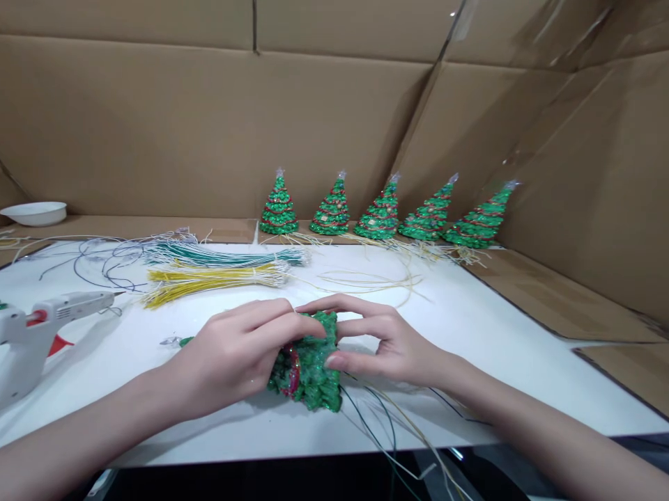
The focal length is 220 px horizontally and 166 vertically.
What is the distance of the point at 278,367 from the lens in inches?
6.93

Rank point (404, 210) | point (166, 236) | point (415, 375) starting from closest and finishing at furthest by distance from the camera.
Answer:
point (415, 375) → point (166, 236) → point (404, 210)

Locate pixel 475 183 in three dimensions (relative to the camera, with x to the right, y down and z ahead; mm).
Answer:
(380, -251, 725)

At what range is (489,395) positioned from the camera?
0.207 metres

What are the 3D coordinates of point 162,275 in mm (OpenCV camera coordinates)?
(-247, 50, 268)

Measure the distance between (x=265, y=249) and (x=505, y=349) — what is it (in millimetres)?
410

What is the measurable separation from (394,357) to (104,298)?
32.3cm

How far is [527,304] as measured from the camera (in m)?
0.433

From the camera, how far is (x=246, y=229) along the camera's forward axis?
1.710 feet

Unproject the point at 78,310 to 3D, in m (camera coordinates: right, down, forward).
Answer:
(-0.273, 0.088, 0.177)

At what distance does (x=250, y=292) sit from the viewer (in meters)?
0.328

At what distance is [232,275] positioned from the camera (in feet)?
1.042

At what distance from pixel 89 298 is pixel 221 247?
0.826ft

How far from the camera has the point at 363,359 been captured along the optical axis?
17.0 centimetres

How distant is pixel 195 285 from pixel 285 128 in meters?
0.514

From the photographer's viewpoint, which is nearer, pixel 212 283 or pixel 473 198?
pixel 212 283

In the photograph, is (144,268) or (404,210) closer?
(144,268)

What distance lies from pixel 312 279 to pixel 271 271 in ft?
0.273

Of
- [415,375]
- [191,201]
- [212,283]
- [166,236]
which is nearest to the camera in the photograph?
[415,375]

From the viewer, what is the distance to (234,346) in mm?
117

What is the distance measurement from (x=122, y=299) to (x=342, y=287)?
1.125 ft

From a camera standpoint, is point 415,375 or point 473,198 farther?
point 473,198

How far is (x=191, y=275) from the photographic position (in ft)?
0.963
